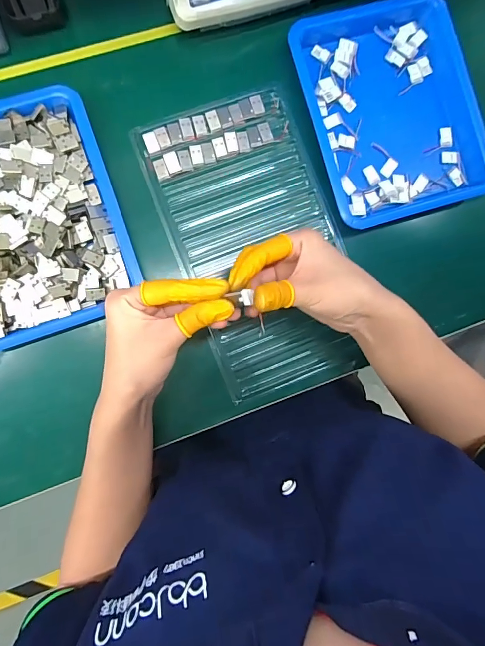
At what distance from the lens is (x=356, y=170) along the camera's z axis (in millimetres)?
397

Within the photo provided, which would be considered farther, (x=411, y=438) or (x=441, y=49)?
(x=441, y=49)

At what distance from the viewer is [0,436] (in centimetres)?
35.6

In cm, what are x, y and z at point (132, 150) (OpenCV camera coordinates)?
(-11.1, -17.4, 36.6)

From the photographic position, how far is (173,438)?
37.5 centimetres

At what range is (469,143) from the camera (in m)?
0.410

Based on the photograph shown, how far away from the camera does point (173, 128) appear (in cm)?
36.4

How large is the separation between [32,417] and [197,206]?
0.874 feet

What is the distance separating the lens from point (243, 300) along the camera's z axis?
268 millimetres

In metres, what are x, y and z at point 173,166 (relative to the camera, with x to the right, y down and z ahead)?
(-0.069, -0.157, 0.366)

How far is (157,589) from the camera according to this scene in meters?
0.226

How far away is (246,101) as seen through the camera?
0.376m

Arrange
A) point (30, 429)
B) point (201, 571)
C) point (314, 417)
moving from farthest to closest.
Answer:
point (30, 429) → point (314, 417) → point (201, 571)

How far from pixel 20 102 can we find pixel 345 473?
1.368 ft

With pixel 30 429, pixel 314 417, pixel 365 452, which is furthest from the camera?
pixel 30 429

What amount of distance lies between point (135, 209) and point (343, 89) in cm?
25.0

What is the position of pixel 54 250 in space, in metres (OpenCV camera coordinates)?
(-0.174, -0.067, 0.338)

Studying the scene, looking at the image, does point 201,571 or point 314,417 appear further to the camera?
point 314,417

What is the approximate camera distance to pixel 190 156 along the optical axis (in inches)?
14.48

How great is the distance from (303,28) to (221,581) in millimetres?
464

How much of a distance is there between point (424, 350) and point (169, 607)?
252 millimetres

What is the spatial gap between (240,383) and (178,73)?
0.325 metres

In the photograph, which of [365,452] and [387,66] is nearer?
[365,452]
